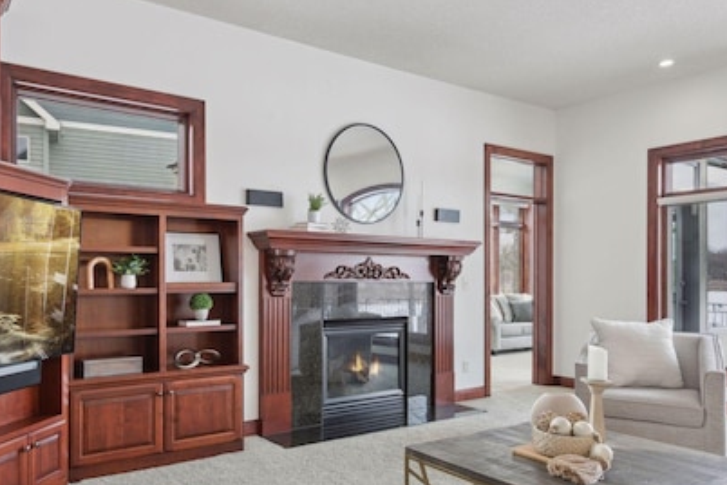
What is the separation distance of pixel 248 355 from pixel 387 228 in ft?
5.54

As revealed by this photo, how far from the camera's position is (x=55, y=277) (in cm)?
312

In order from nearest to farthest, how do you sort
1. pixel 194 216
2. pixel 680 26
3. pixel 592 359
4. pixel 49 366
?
pixel 592 359
pixel 49 366
pixel 194 216
pixel 680 26

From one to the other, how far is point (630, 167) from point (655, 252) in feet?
2.80

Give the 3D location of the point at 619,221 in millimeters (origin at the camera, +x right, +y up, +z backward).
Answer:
(2458, 184, -6214)

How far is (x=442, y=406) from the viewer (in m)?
5.44

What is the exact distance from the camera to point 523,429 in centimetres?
285

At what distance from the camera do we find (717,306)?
5.65 m

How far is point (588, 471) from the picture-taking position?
2144 mm

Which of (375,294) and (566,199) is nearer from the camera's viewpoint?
(375,294)

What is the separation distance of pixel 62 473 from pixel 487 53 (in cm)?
425

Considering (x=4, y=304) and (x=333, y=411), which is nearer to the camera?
(x=4, y=304)

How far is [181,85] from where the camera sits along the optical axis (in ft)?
14.2

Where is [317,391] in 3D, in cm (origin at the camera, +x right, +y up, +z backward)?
(-36, -115, -471)

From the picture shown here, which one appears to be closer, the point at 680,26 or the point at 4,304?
the point at 4,304

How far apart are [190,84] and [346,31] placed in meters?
1.20

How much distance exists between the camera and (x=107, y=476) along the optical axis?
11.3 ft

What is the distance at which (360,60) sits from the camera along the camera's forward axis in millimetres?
5320

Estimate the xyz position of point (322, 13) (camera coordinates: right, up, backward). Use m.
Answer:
(-0.29, 1.55, -4.39)

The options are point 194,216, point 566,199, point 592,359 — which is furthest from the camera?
point 566,199

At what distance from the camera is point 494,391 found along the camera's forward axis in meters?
6.24

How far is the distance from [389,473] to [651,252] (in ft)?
11.9

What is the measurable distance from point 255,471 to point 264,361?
1024 millimetres
